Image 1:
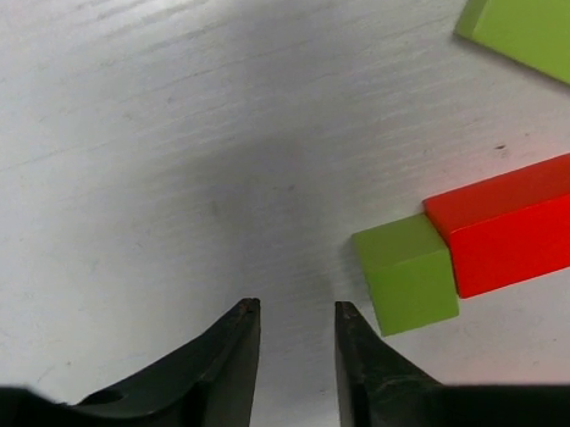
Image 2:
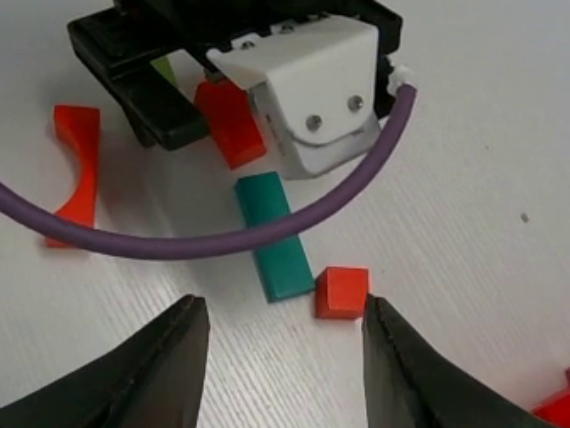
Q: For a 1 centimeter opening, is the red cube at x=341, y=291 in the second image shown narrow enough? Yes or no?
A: No.
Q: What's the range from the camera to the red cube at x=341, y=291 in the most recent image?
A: Approximately 37.2 centimeters.
